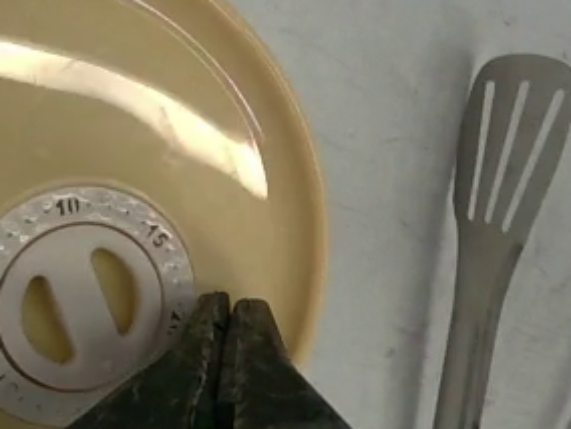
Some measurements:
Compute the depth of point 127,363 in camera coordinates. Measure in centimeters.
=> Around 13.8 centimeters
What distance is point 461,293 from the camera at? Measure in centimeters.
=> Around 25.8 centimeters
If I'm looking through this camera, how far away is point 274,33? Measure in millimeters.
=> Around 225 millimeters
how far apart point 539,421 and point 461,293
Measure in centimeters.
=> Around 9.2 centimeters
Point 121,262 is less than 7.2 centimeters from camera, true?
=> No
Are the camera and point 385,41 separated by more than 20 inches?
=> No
